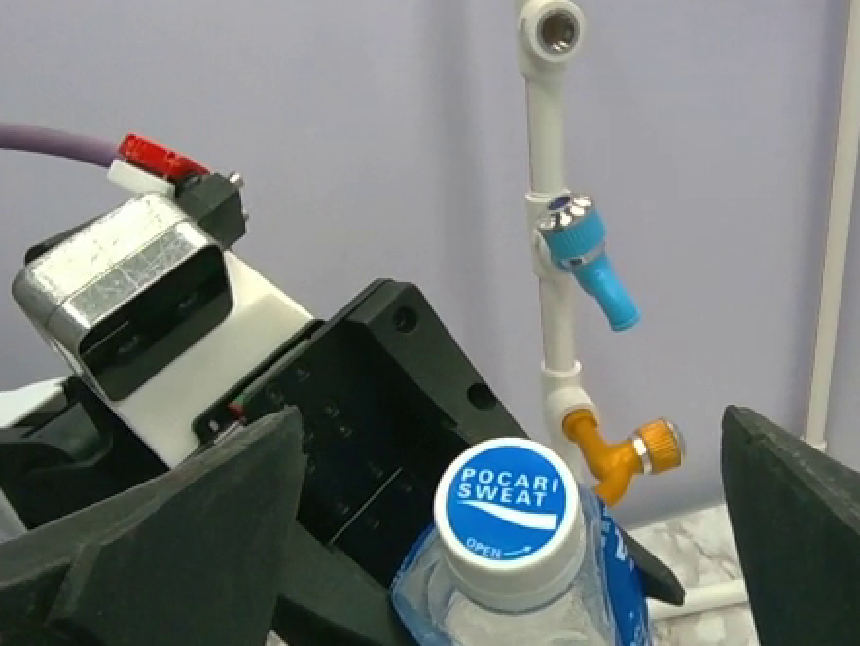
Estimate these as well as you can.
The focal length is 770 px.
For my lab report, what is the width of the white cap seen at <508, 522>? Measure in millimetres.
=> 27 mm.
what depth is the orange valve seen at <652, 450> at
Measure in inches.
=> 22.1 in.
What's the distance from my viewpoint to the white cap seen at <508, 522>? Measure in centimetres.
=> 15.0 cm.
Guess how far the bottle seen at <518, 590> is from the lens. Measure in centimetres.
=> 15.3 cm.
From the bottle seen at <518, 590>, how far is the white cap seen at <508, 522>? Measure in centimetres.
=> 1.5 cm.
